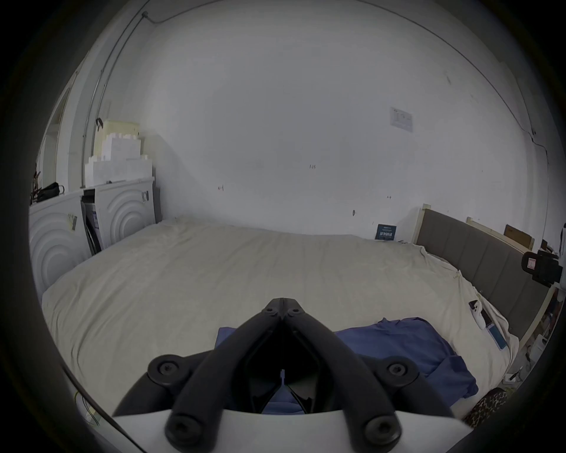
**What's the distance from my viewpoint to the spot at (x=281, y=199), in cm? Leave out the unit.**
115.4

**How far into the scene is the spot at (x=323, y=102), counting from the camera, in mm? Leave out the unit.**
927

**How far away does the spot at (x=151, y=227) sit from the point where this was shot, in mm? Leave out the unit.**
907

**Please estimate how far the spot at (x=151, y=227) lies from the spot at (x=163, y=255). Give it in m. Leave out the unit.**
0.452

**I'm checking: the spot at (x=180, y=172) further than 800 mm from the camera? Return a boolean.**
true

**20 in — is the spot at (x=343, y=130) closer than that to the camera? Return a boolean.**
false

